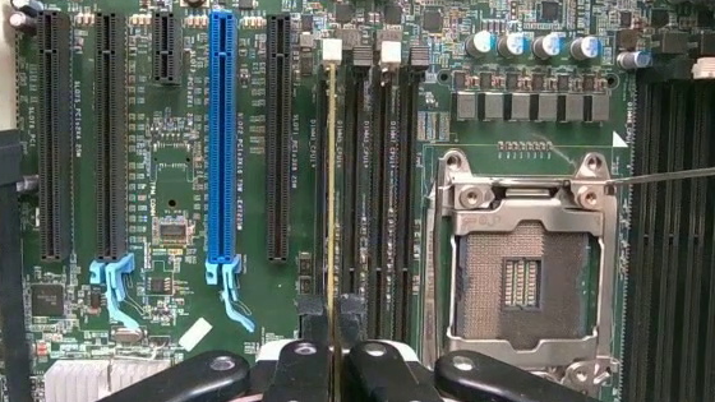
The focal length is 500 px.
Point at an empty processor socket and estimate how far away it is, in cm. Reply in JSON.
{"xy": [524, 264], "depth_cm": 19.5}
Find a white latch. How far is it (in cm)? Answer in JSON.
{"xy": [333, 52], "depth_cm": 17.1}
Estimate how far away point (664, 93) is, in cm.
19.3
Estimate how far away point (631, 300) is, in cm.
19.9
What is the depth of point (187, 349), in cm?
19.4
